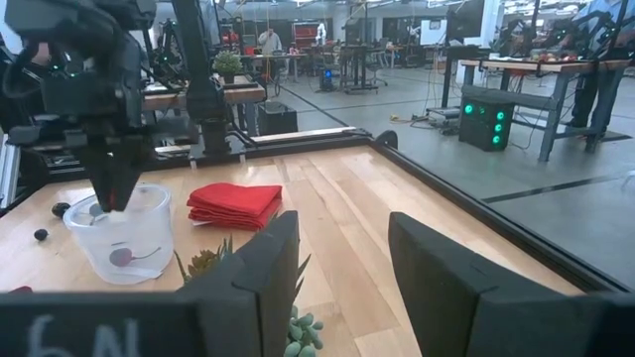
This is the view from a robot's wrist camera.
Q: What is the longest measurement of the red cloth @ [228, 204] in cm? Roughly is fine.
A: 14
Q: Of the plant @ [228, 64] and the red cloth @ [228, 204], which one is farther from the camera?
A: plant
